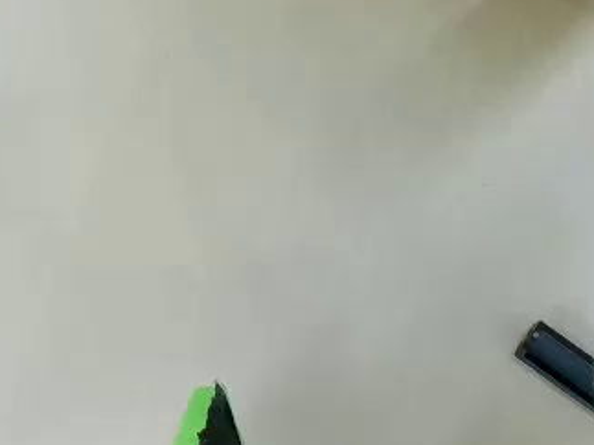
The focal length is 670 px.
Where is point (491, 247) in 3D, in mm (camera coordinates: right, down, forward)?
(71, 10, 237)

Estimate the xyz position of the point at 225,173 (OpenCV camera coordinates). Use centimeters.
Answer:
(-2.9, -1.9, 27.0)

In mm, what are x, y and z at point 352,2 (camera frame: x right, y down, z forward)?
(21, -88, 257)

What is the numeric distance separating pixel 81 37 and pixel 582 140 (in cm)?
22.5

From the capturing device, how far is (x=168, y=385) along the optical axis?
0.273 m

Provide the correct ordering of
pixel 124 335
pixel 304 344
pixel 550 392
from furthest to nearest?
pixel 124 335 > pixel 304 344 > pixel 550 392

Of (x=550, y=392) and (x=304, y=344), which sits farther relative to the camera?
(x=304, y=344)

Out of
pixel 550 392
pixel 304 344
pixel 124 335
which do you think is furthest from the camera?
pixel 124 335

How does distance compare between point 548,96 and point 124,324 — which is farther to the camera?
point 124,324

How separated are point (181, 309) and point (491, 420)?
131 millimetres

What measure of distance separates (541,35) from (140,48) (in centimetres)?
17.1

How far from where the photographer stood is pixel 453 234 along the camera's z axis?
241 millimetres

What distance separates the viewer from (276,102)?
0.264m

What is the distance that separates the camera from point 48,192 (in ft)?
0.972

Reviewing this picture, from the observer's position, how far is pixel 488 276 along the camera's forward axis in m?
0.237

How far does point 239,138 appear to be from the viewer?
0.268 meters

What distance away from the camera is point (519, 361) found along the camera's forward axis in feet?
0.758

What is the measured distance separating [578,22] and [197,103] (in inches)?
6.21

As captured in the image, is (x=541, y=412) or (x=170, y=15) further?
(x=170, y=15)

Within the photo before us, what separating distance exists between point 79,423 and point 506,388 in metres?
0.186

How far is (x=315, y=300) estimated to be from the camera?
0.256 m

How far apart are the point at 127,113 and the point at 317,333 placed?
126 mm

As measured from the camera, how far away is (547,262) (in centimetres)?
23.0
